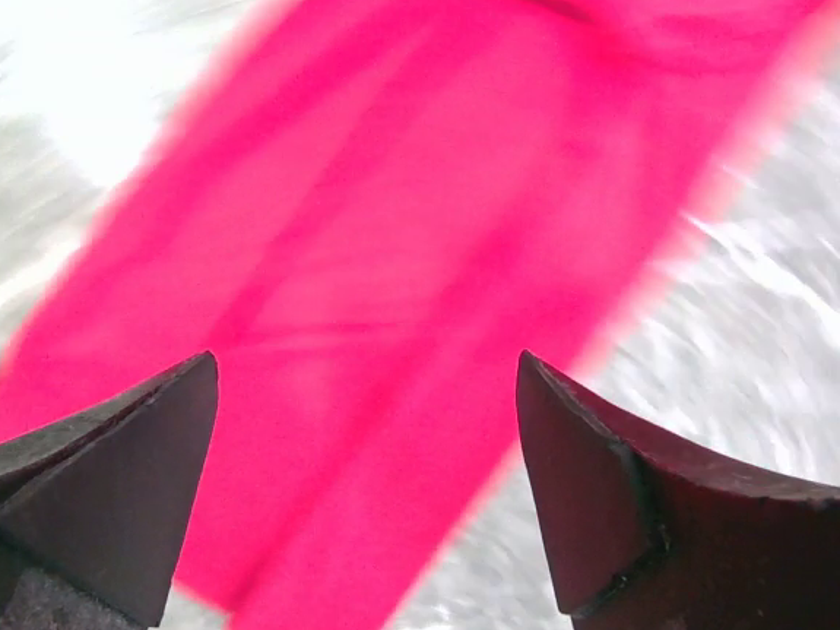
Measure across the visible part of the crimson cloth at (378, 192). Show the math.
Real size ≈ 23.8 cm
Opposite edges: (224, 81), (587, 344)
Apparent size = √((587 − 224)² + (344 − 81)²) = 448 px
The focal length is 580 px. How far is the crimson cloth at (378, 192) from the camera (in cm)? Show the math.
Depth = focal length × real size ÷ apparent size = 580 × 23.8 ÷ 448 = 30.8 cm
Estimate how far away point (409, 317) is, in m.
0.309
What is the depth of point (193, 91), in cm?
27.4
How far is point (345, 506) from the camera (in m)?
0.322
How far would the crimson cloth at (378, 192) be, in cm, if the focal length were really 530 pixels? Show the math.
Depth = focal length × real size ÷ apparent size = 530 × 23.8 ÷ 448 = 28.2 cm
